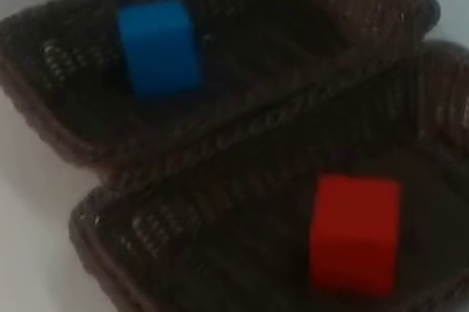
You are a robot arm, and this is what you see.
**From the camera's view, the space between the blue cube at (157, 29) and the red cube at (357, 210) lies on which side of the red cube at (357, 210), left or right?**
left

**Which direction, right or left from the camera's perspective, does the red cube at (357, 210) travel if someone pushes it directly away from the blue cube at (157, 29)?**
right

